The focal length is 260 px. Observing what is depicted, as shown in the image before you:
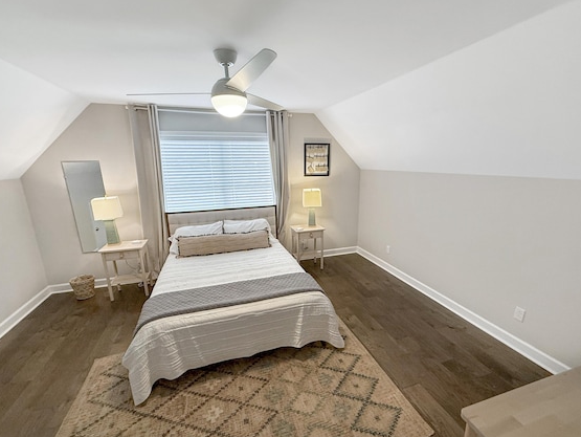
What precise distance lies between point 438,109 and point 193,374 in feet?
9.88

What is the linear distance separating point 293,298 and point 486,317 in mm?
1905

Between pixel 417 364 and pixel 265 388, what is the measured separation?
124cm

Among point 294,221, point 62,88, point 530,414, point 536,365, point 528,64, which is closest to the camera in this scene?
point 530,414

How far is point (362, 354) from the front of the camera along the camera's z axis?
2.19 m

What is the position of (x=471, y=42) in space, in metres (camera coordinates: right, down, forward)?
(1.13, -1.09, 1.64)

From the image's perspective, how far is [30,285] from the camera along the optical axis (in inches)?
126

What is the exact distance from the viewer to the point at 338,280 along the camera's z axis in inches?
143

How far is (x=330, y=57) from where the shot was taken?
1.96 meters

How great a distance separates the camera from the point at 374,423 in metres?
1.59

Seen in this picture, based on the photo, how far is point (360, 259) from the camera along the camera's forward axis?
4.39m

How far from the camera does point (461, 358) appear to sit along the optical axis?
6.84 ft

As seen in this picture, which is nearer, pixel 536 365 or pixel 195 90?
pixel 536 365

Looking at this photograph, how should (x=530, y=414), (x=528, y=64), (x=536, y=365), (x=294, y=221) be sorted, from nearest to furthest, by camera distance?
1. (x=530, y=414)
2. (x=528, y=64)
3. (x=536, y=365)
4. (x=294, y=221)

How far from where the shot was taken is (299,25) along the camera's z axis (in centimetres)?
154

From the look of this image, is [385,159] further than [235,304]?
Yes

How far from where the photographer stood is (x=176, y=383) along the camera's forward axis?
2004mm

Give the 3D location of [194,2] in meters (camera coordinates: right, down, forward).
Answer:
(-0.45, -1.02, 1.33)

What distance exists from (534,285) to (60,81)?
440 cm

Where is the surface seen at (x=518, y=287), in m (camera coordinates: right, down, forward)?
(1.97, 0.60, 2.14)

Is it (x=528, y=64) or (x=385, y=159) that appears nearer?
(x=528, y=64)

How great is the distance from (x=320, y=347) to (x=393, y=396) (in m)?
0.71

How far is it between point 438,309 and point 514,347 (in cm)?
74
